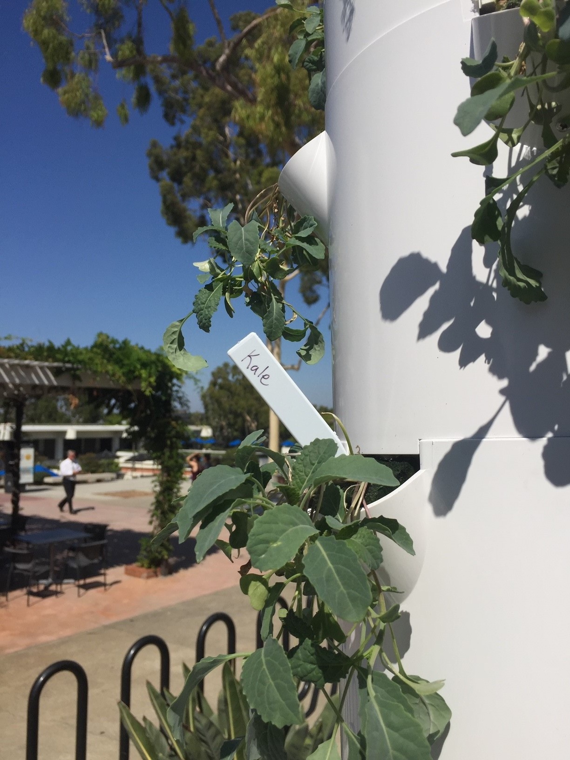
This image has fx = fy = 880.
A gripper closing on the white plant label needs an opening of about 2.3 centimetres.
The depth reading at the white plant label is 62.0 centimetres.
